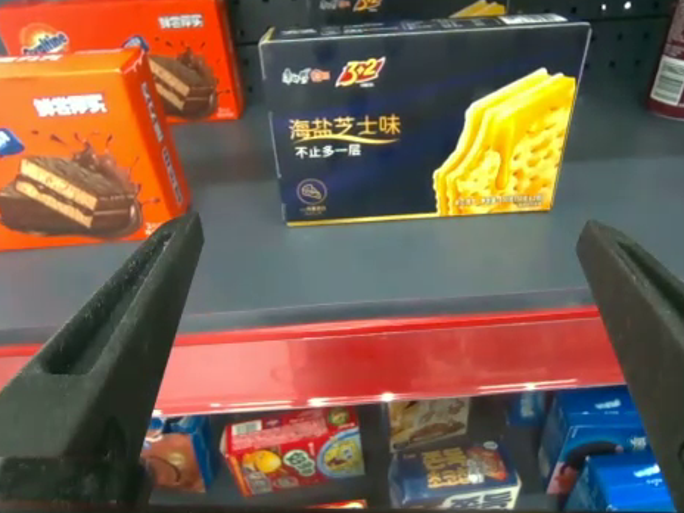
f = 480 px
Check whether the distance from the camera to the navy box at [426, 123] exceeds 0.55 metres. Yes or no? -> No.
